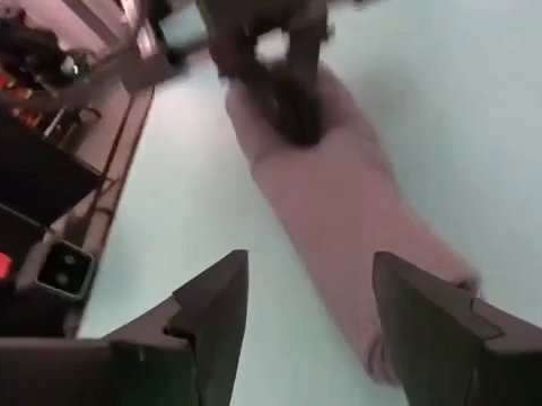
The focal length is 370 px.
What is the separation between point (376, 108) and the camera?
317 mm

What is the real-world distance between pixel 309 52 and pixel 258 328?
17.9cm

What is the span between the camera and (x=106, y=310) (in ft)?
1.128

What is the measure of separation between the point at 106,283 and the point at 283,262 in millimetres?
200

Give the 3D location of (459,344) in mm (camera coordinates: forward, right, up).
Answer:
(64, 33, -25)

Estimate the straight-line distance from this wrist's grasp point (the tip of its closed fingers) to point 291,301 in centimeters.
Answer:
14.8

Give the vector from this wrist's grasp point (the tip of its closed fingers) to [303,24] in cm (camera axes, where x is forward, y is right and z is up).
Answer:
(8.8, 0.6, 11.5)

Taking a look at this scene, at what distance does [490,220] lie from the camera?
211 millimetres

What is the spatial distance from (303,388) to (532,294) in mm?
131

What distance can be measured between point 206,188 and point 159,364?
1.099 feet

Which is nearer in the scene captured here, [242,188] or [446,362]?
[446,362]

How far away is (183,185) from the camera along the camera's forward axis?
398 millimetres

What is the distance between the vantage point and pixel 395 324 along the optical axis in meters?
0.088

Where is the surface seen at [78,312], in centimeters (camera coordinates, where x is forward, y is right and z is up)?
(32.1, -16.8, -9.6)

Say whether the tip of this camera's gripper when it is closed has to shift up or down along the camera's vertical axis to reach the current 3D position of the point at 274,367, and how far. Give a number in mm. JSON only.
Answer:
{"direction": "down", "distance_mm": 83}

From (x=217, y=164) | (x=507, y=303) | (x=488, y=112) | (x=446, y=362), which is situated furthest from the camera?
(x=217, y=164)

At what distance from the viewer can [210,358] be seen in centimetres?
6.8

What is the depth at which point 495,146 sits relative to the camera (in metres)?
0.237

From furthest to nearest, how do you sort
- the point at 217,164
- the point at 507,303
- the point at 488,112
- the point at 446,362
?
the point at 217,164, the point at 488,112, the point at 507,303, the point at 446,362

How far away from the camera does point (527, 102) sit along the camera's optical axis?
0.797 feet

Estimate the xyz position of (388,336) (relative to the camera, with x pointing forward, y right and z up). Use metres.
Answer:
(0.092, 0.030, -0.034)

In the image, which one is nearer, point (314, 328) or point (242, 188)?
point (314, 328)

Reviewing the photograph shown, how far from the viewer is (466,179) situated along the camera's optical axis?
0.234 meters

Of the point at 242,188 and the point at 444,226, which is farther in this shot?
the point at 242,188

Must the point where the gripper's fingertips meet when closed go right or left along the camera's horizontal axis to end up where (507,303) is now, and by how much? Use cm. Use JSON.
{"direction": "right", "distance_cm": 10.7}

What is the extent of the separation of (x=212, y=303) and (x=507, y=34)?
332 millimetres

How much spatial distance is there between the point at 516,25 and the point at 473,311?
31.6cm
